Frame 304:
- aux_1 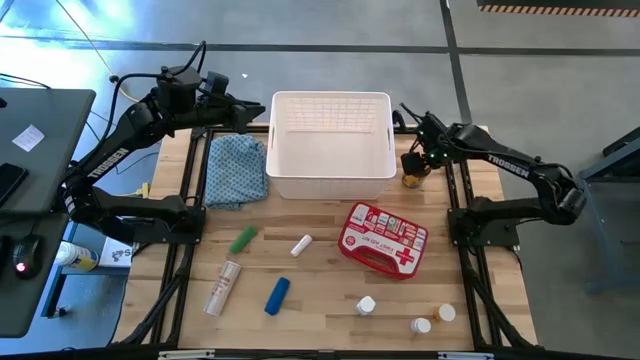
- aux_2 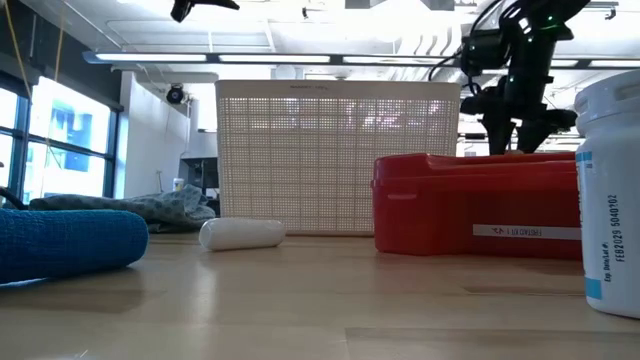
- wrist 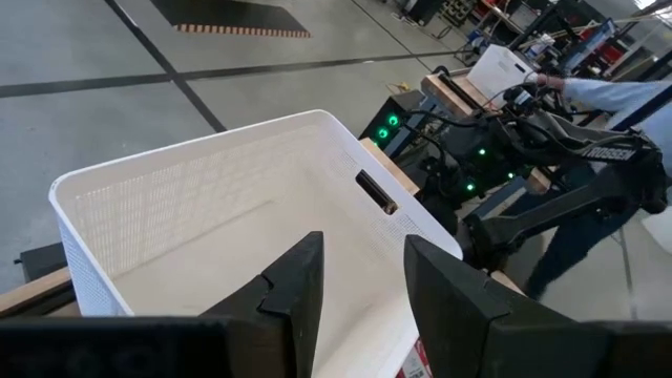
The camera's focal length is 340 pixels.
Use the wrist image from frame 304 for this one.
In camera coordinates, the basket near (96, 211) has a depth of 0.30 meters.
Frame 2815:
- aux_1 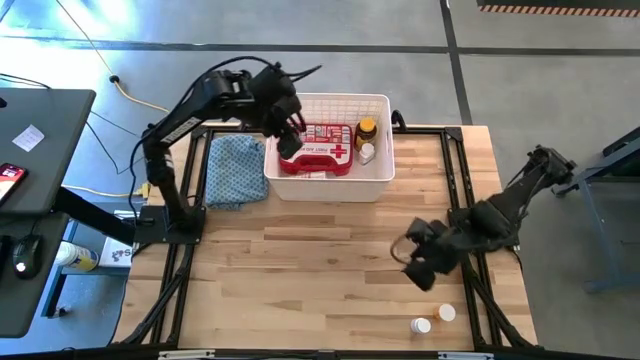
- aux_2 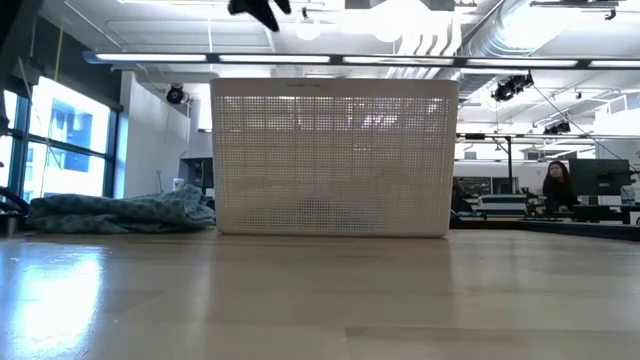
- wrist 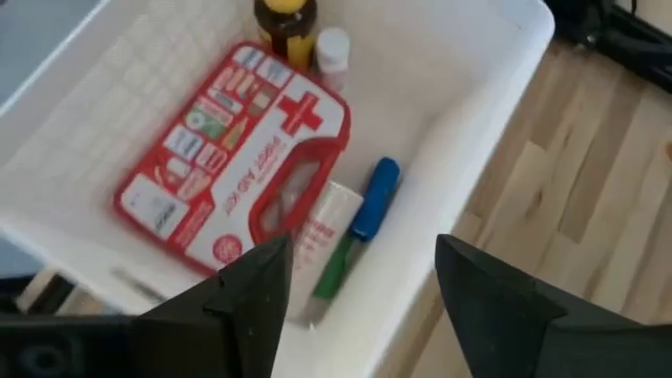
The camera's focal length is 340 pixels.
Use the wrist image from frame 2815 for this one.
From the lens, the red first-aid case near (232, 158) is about 0.35 meters away.
